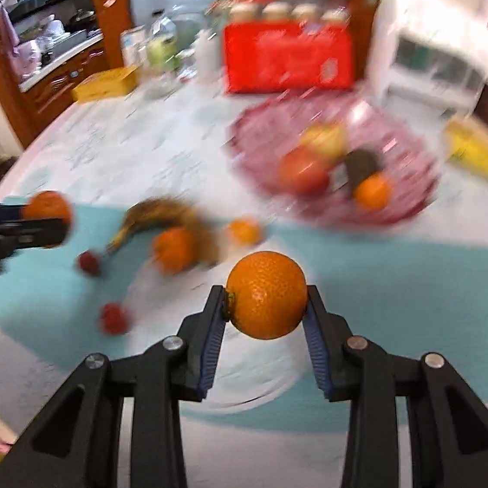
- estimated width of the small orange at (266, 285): 0.03 m.
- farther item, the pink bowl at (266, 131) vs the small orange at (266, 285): The pink bowl.
